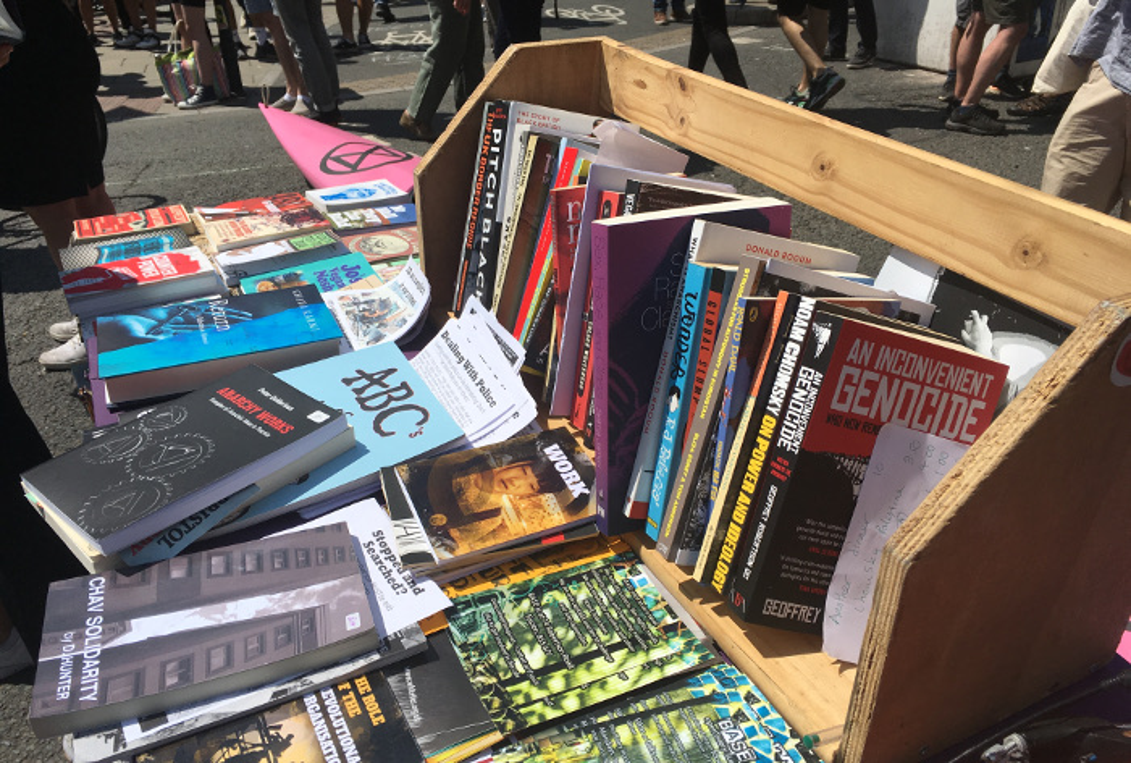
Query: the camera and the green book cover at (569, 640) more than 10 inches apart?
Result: yes
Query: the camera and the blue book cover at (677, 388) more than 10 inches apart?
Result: yes
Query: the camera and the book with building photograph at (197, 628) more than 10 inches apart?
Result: yes
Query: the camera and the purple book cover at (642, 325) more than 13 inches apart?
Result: yes
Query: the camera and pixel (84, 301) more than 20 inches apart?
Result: yes
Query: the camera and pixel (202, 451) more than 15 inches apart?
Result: yes
